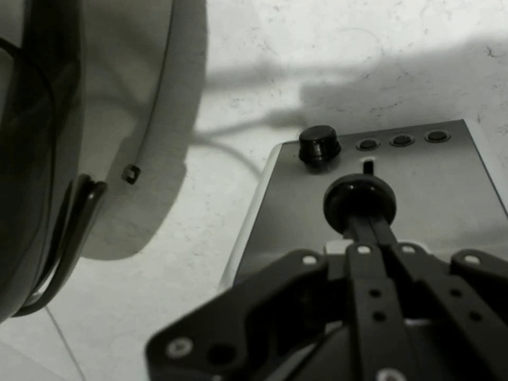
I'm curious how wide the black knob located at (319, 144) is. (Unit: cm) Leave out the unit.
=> 2.7
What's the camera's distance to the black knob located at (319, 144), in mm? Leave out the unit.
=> 255
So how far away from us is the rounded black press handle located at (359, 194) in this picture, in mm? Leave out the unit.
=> 163
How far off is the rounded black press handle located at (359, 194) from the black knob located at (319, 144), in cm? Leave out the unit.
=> 9.8
